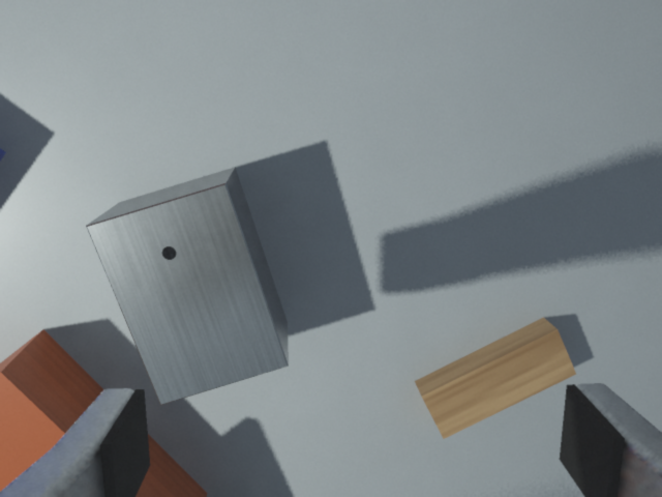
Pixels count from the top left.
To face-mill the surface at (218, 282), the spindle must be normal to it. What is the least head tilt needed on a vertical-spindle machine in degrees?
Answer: 0 deg
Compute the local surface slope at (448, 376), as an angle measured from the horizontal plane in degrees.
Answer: 89 deg
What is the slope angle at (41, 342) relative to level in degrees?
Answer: 90 deg
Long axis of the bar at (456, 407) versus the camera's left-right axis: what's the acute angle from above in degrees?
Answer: 27 deg
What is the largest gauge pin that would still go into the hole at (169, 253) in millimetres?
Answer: 5 millimeters
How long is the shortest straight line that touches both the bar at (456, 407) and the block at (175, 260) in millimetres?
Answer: 64 millimeters
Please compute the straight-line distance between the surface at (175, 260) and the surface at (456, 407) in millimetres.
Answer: 136 millimeters
